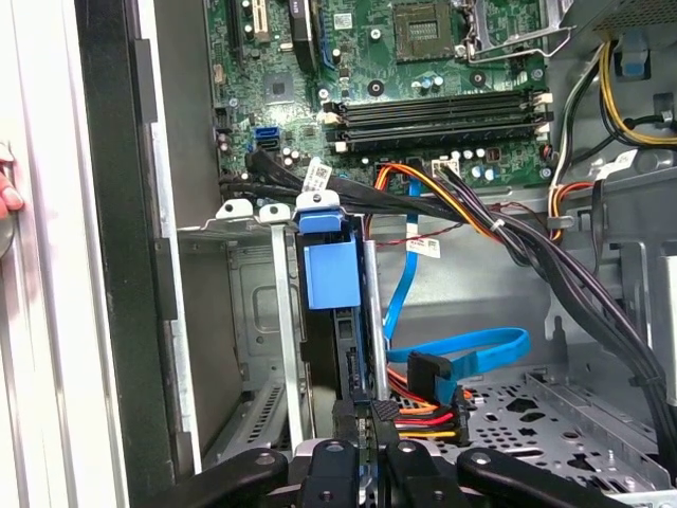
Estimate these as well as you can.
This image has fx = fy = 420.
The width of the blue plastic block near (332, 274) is 2.1 cm.
